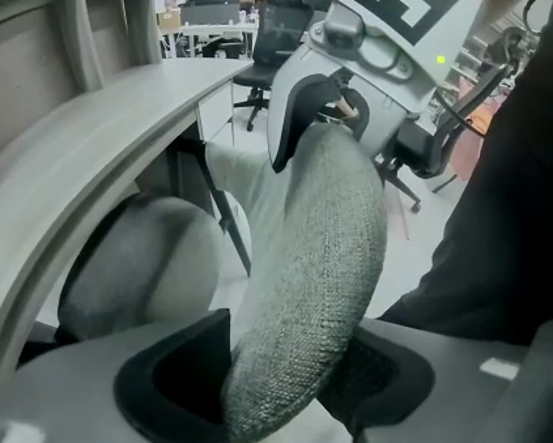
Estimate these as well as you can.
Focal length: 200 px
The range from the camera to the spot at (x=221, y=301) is 81.5cm.
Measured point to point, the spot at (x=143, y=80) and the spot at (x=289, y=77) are 51.2cm apart.
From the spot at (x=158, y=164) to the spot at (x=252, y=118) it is 120.6cm.
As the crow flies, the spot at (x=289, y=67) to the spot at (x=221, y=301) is 86.7cm.
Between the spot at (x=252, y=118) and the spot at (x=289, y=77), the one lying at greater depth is the spot at (x=252, y=118).
